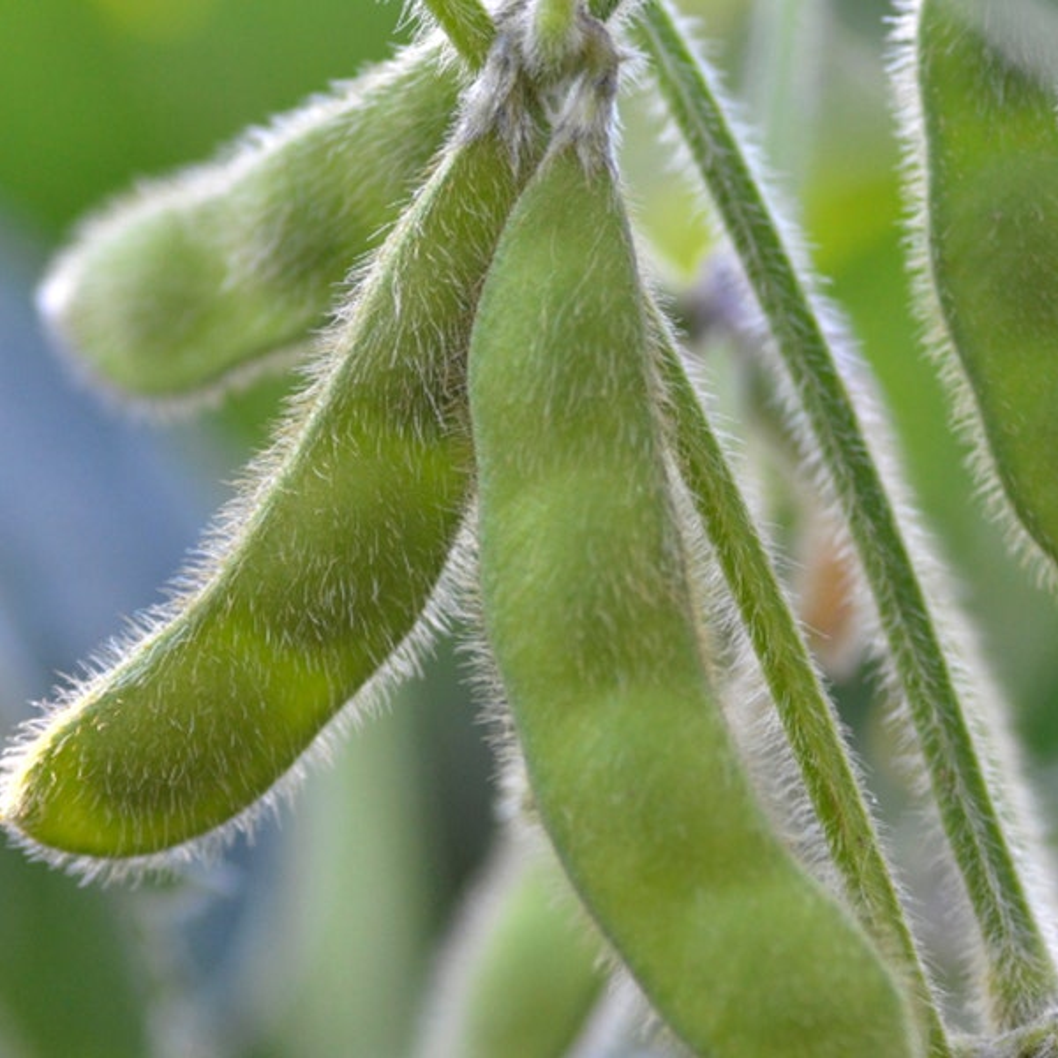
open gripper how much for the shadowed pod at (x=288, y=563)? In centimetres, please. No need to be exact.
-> 1 cm.
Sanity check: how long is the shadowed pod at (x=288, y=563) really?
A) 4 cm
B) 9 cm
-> A
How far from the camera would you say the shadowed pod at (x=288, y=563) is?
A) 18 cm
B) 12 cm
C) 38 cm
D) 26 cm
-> A
